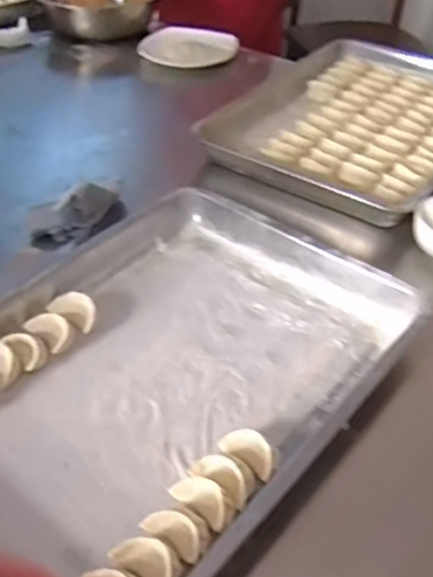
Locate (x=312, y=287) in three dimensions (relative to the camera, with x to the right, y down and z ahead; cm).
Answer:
(10.8, -0.1, 68.0)

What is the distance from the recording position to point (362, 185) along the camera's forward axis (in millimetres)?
842

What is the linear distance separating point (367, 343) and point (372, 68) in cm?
69.8

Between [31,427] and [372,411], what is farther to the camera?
[372,411]

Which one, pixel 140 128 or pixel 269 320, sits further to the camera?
pixel 140 128

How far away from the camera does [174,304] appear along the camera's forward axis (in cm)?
65.5

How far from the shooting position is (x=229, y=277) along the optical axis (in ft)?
2.272

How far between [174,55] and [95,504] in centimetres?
94.3

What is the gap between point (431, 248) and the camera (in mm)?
726

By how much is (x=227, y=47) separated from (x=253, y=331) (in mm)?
751

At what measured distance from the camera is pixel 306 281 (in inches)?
27.04

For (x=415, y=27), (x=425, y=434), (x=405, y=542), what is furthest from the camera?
(x=415, y=27)

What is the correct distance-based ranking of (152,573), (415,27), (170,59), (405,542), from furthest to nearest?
(415,27) > (170,59) > (405,542) > (152,573)

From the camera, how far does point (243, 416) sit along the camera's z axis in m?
0.548

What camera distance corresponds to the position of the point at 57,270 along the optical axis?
656 millimetres

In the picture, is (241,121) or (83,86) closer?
(241,121)

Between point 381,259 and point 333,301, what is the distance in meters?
0.176

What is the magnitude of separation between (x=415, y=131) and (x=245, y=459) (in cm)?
66.9

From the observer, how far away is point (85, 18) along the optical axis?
1233 mm

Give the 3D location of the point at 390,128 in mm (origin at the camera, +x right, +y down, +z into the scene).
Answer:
(272, -248, 967)

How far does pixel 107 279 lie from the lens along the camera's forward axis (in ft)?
2.203

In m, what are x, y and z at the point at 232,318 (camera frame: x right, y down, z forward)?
(0.017, 0.033, 0.645)

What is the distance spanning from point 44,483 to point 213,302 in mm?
267
